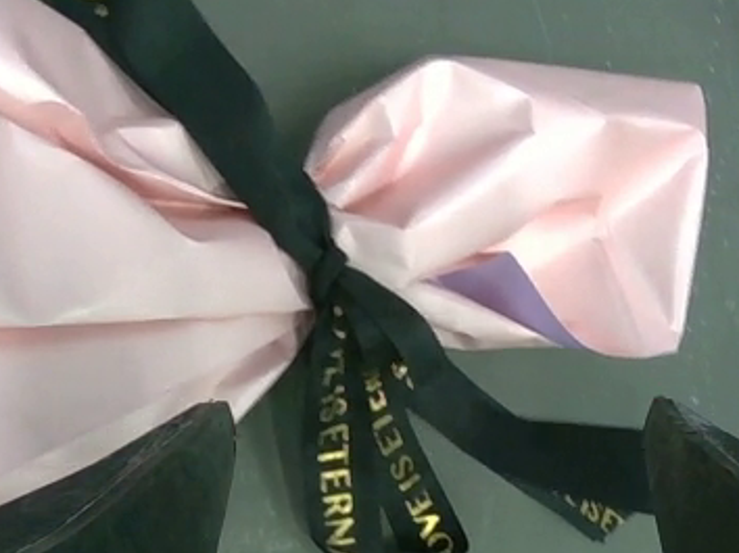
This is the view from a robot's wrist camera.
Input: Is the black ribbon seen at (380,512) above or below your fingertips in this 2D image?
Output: below
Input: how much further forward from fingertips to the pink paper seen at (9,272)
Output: 3.9 cm
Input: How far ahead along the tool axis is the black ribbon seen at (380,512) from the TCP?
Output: 4.8 cm
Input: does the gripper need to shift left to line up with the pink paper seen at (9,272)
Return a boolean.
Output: true
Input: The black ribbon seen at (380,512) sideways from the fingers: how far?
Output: left: 1.9 cm
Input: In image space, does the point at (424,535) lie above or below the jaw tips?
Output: below
